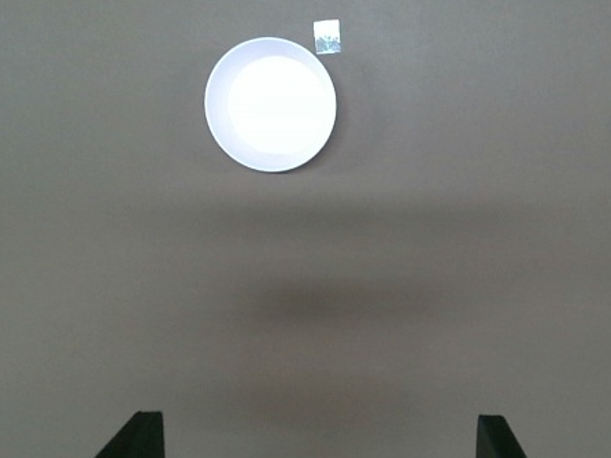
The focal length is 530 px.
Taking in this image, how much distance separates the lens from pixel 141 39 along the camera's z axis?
0.527m

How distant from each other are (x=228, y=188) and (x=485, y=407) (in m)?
0.361

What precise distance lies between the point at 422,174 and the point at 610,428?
349 mm

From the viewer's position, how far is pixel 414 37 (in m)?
0.501

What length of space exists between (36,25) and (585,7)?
0.529m

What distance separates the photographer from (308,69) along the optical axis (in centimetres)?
51.3

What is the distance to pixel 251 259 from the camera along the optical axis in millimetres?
561

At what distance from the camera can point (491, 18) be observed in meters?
0.490

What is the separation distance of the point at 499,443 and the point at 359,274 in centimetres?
42.6

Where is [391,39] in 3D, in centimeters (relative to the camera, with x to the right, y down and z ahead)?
(8.3, -18.3, 50.4)

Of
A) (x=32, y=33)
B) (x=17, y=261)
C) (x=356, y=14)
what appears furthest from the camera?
(x=17, y=261)

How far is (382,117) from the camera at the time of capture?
52.1 centimetres

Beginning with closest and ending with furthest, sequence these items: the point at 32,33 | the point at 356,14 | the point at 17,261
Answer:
the point at 356,14 < the point at 32,33 < the point at 17,261

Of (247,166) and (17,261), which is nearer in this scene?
(247,166)

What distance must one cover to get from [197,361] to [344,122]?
0.298 m

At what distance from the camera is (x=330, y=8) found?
0.503m

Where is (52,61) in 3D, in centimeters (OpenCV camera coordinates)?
(-24.5, -16.4, 53.9)

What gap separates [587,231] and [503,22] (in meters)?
0.226

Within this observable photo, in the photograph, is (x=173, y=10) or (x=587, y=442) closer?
(x=173, y=10)

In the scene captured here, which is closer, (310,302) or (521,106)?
(521,106)

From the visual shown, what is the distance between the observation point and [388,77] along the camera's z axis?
512 mm

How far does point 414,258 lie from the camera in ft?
1.785

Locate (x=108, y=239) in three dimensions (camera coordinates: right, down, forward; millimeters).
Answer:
(-202, 10, 572)
